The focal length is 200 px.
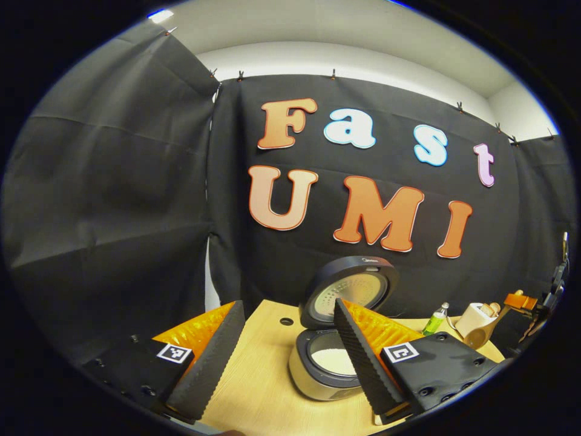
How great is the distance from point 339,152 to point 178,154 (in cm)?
71.4

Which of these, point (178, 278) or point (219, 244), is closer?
point (178, 278)

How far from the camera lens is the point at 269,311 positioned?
776 mm

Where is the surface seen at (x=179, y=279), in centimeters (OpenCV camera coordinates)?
(-52.8, 33.1, 76.9)

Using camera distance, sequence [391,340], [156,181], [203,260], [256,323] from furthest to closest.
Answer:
[203,260] > [256,323] > [156,181] > [391,340]

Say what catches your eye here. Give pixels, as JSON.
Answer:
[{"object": "spoon bowl", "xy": [477, 336]}, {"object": "tabletop", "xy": [255, 387]}, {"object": "rice cooker", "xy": [322, 363]}]

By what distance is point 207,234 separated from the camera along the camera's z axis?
0.986 m

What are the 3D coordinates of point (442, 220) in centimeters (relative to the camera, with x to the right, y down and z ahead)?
(70.5, 0.8, 69.7)

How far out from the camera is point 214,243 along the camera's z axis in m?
1.016

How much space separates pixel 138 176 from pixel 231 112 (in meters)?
0.697

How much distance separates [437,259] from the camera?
707 mm

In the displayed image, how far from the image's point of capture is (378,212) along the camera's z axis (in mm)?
762

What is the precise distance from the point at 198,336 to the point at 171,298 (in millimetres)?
873

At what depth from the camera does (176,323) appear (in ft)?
2.392

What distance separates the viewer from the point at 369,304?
44.1cm

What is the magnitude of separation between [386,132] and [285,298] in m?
1.068

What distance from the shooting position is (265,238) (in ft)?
3.096
